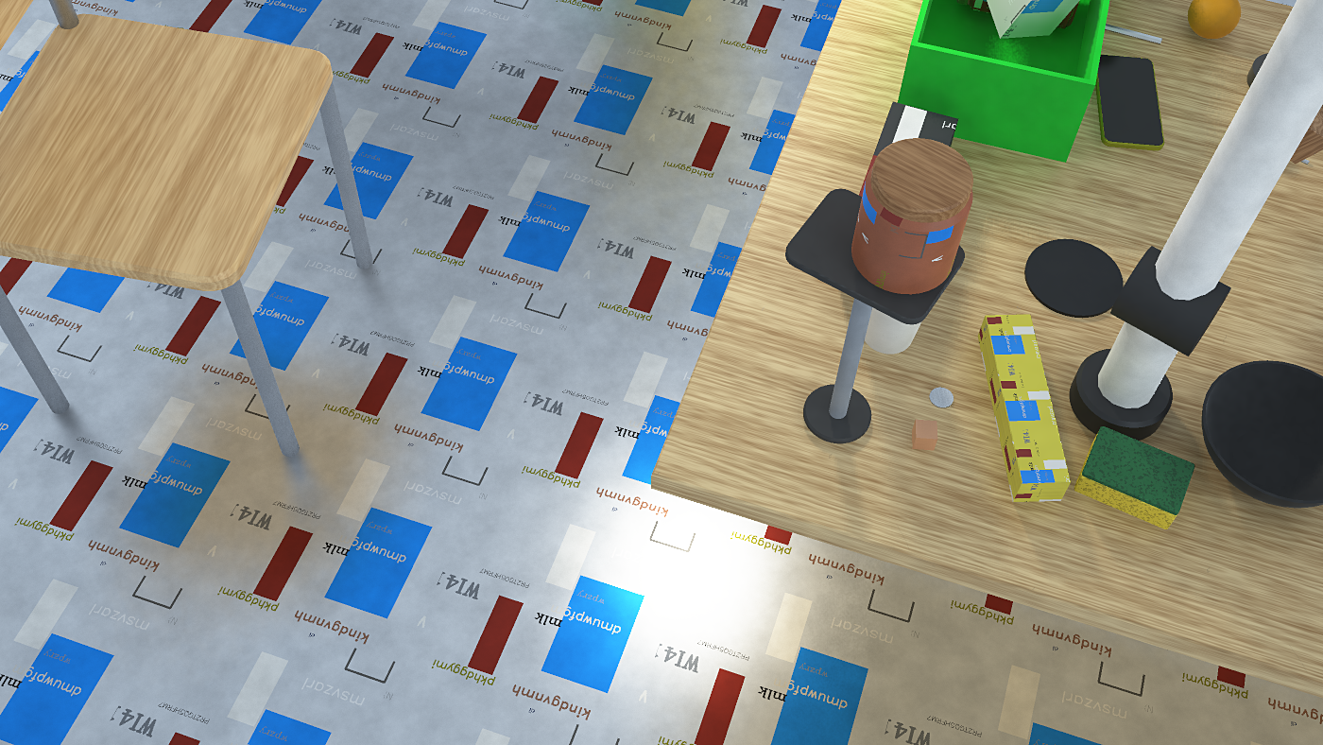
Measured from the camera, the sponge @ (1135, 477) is 1.34 m away.
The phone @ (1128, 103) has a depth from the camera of 1.66 m.
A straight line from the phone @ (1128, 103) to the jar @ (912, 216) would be 0.69 m long.
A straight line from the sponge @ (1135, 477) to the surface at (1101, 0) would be 0.59 m long.
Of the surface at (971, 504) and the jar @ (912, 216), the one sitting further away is the surface at (971, 504).
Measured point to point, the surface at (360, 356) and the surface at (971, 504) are 1.25 m apart.
